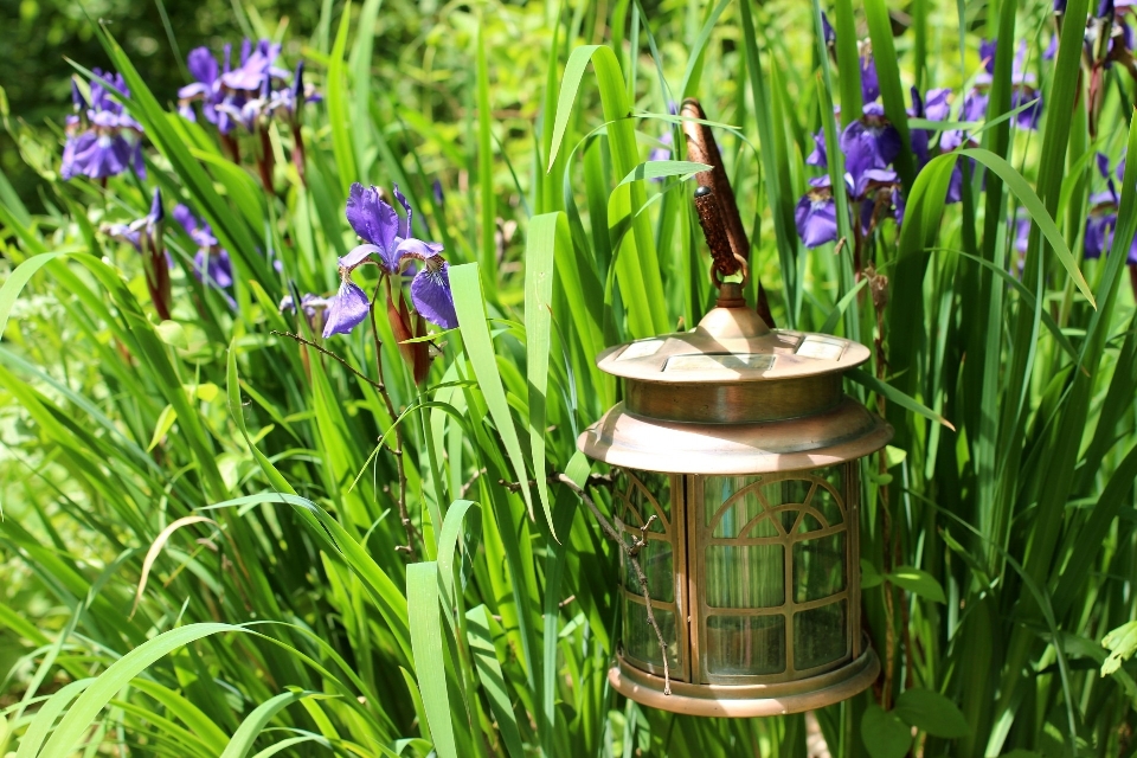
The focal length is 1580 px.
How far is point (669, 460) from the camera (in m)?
0.730
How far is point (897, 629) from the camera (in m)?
0.890
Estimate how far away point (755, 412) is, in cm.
74.4
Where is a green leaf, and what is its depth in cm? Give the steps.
Pixel: (539, 339)
Opposite edges: (539, 216), (553, 538)
Size in the image = √((553 − 539)² + (538 − 216)²) = 322 px
True size ≈ 14.3 cm
Depth = focal length × true size ÷ size in the image = 1580 × 14.3 ÷ 322 = 70.2 cm
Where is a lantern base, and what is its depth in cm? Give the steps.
Pixel: (745, 694)
Opposite edges: (622, 694), (875, 678)
Size in the image = √((875 − 622)² + (694 − 678)²) = 254 px
True size ≈ 12.4 cm
Depth = focal length × true size ÷ size in the image = 1580 × 12.4 ÷ 254 = 77.1 cm
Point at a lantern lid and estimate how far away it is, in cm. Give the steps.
Pixel: (733, 400)
Opposite edges: (579, 436), (882, 419)
Size in the image = √((882 − 579)² + (436 − 419)²) = 303 px
True size ≈ 14.3 cm
Depth = focal length × true size ÷ size in the image = 1580 × 14.3 ÷ 303 = 74.6 cm
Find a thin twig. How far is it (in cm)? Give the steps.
Pixel: (397, 432)
Opposite edges: (380, 276), (411, 558)
Size in the image = √((411 − 380)² + (558 − 276)²) = 284 px
True size ≈ 14.1 cm
Depth = focal length × true size ÷ size in the image = 1580 × 14.1 ÷ 284 = 78.4 cm
